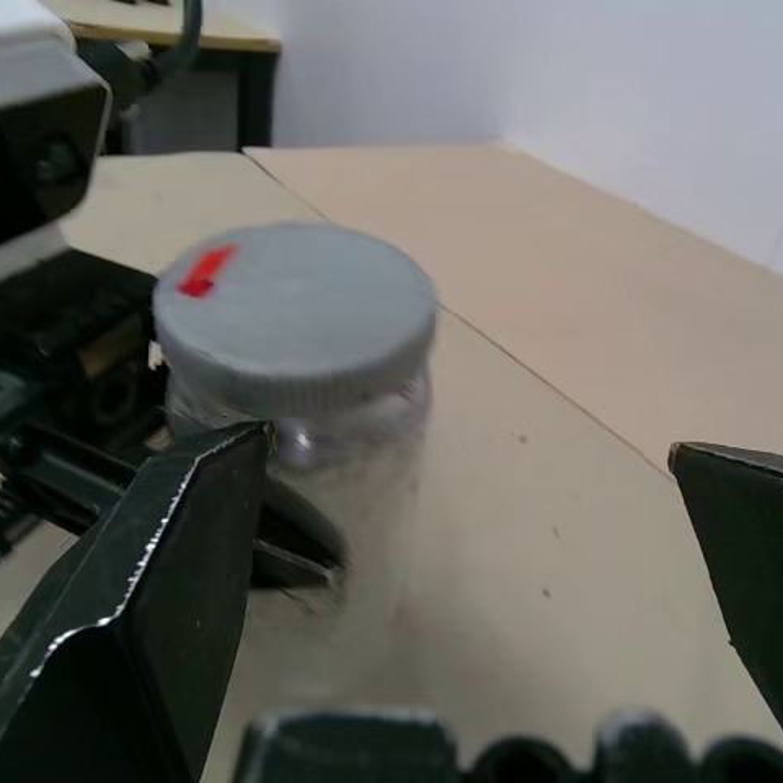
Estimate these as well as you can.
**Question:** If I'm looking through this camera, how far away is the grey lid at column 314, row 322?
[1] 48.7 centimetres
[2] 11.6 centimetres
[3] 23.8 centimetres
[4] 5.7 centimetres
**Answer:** 2

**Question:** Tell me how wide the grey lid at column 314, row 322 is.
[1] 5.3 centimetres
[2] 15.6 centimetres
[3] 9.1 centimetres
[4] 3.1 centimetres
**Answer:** 1

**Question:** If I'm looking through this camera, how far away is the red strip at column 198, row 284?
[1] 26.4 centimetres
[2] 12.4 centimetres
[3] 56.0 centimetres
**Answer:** 2

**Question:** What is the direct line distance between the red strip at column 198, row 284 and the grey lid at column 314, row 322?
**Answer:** 2.6 centimetres

